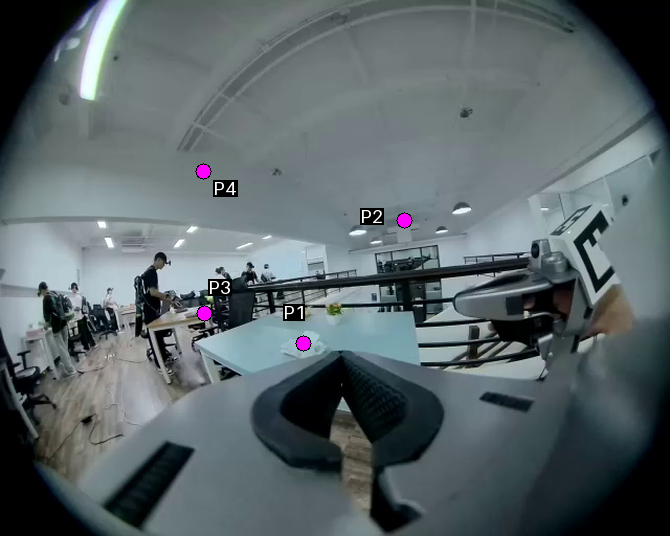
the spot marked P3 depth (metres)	1.7
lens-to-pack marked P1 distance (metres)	0.6
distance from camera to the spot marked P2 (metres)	6.1
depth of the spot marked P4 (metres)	2.0
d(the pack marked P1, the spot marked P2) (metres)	6.7
